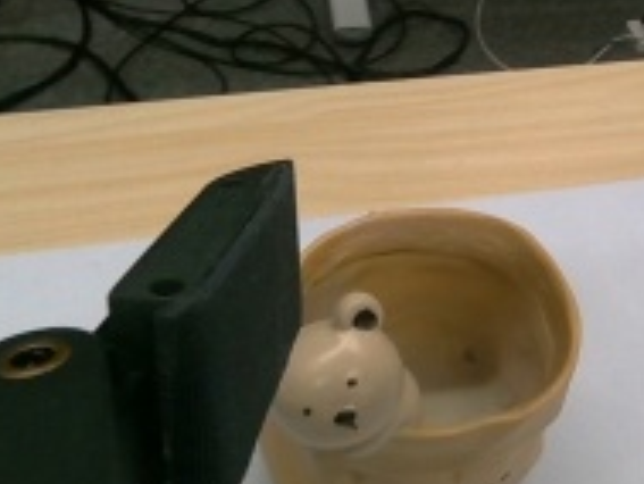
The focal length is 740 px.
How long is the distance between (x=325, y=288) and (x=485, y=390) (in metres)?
0.071

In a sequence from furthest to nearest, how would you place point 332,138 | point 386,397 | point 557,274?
point 332,138
point 557,274
point 386,397

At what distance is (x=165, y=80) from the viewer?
1.264 metres

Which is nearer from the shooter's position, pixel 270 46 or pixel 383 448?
pixel 383 448

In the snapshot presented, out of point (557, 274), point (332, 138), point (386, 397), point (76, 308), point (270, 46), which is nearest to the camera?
point (386, 397)

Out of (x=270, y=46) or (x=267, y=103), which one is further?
(x=270, y=46)

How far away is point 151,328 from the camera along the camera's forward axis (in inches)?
2.92

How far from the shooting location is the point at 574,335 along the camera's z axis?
0.584 feet

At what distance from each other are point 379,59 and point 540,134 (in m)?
0.966

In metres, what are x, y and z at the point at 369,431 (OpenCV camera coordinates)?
(0.010, 0.038, 0.154)

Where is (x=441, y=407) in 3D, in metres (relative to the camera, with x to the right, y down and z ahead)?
(0.041, 0.056, 0.249)

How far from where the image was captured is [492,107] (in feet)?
1.194

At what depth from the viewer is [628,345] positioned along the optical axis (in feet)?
0.855

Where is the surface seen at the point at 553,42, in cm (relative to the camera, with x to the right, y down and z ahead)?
(42.5, -36.9, 130.1)

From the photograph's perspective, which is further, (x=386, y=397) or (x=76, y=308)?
(x=76, y=308)

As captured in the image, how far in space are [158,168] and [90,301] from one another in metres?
0.084

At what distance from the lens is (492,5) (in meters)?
1.367

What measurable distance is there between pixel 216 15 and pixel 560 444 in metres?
1.238

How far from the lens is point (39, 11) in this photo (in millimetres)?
1382

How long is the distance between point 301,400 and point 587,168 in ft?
0.784

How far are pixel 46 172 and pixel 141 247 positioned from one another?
3.09 inches

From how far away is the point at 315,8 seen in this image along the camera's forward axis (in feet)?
4.479

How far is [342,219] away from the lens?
0.989ft
